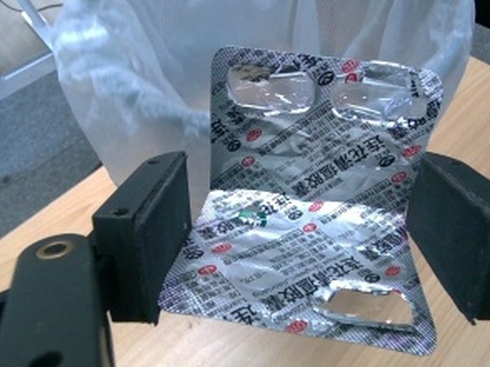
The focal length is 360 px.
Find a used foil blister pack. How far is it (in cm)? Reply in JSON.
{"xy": [295, 262], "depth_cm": 10.1}
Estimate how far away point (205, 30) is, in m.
0.319
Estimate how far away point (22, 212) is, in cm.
114.4
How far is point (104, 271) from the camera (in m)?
0.072
